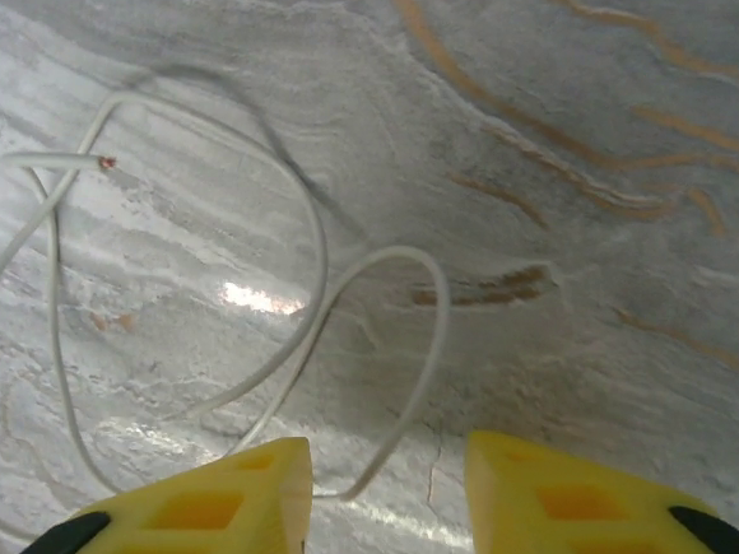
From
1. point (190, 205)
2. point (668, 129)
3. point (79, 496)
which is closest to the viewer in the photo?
point (668, 129)

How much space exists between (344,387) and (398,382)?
11 mm

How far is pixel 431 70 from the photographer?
76 mm

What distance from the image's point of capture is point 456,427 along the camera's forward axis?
9.6cm

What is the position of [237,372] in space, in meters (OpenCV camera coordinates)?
(-0.028, 0.020, 0.106)

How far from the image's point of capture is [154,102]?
0.298 ft

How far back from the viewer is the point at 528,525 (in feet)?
0.200

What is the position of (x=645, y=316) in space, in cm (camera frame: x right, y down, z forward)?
(4.5, 0.6, 7.9)

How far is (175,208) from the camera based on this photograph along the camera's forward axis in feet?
0.319

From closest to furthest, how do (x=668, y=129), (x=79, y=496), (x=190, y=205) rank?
(x=668, y=129)
(x=190, y=205)
(x=79, y=496)

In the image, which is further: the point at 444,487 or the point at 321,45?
the point at 444,487

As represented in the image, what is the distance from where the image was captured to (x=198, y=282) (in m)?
0.101

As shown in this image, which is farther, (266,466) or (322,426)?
(322,426)

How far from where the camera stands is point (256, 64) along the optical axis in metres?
0.083

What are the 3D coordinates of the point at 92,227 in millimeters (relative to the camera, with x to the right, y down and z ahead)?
(-58, -10, 104)

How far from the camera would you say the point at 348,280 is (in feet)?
0.301

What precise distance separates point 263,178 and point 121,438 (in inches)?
3.08

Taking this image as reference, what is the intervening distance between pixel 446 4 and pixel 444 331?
0.053 m

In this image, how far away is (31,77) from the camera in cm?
9.7

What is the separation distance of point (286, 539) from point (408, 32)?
0.265 feet

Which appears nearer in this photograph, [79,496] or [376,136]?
[376,136]

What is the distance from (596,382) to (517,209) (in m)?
0.033

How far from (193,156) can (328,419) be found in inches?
2.30
